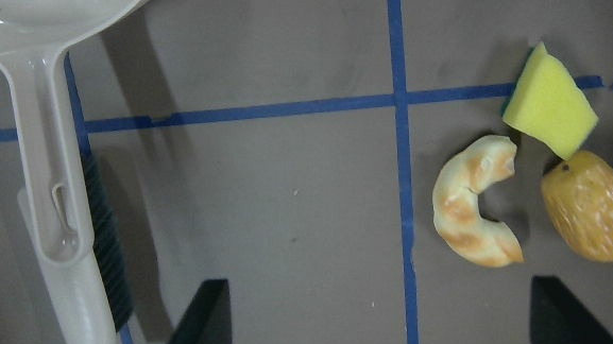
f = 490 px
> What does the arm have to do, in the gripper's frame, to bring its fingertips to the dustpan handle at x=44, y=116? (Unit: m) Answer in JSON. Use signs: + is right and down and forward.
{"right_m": -0.193, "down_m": -0.041, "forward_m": 0.139}
